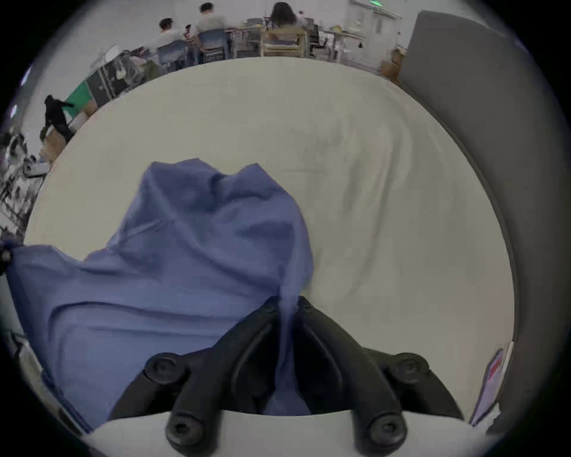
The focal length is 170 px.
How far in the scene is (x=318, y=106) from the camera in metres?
0.26

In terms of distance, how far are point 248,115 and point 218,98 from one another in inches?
4.46

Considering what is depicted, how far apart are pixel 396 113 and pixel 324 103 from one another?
19.7 cm

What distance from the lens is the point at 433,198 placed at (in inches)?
8.07

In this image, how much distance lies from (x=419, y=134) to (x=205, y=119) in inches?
17.66

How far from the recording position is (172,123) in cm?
23.9

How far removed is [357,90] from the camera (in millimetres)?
316

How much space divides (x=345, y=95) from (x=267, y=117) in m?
0.21

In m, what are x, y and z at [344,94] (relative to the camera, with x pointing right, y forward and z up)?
(0.136, 0.294, 0.308)

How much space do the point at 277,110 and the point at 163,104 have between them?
302 millimetres

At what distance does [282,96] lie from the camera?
0.882 ft

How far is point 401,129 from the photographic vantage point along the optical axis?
10.25 inches

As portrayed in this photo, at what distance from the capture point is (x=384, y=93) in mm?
343

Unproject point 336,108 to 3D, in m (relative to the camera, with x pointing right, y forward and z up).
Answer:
(0.097, 0.264, 0.232)

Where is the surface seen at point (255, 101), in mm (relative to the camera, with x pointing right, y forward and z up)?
(-57, 260, 243)

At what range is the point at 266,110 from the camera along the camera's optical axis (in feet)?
0.82

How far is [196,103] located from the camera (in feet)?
0.85
